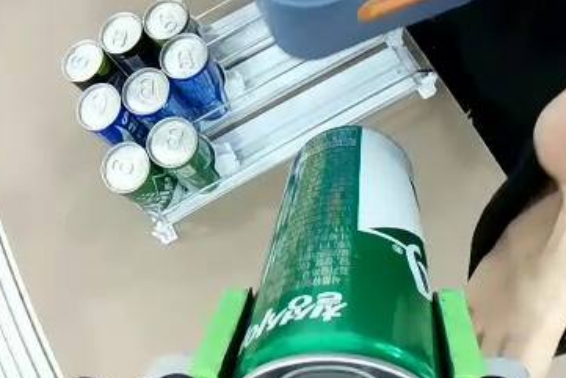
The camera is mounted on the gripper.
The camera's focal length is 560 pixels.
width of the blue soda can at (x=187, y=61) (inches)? 2.0 inches
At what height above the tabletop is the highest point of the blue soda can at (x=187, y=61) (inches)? 5.5 inches
